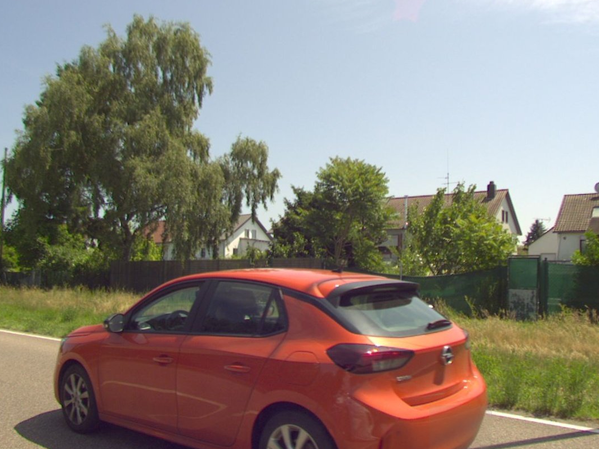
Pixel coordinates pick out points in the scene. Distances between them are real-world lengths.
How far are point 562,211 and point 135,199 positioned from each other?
39.9 meters

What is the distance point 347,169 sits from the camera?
21414mm

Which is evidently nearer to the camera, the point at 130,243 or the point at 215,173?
the point at 215,173

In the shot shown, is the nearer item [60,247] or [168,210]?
[168,210]

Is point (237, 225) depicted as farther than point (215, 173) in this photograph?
Yes

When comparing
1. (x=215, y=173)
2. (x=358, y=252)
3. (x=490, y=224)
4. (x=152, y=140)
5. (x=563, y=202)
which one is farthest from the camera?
(x=563, y=202)

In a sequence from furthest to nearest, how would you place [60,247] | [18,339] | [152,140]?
1. [60,247]
2. [152,140]
3. [18,339]

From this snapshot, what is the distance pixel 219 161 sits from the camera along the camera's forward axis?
32.6 m

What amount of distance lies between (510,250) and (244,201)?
18.9 meters

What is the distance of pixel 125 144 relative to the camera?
2618 centimetres

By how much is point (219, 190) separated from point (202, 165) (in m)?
3.38

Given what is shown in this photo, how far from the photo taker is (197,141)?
31147 mm

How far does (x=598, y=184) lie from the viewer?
51247 mm

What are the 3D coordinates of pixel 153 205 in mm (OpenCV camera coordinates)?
(-6952, -905, 26593)

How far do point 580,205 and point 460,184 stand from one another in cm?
3432

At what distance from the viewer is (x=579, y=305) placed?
51.9 ft

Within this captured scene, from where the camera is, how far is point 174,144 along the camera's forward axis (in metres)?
27.8

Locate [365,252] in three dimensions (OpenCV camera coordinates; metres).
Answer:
(2.49, 1.03, 21.40)

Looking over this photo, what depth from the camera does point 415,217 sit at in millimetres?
21632

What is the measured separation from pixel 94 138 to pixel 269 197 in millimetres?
10213

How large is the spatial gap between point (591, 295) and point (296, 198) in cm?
1432

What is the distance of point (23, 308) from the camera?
19.9 m

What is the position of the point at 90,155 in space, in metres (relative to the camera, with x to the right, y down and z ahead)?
(-11.37, -3.67, 30.48)
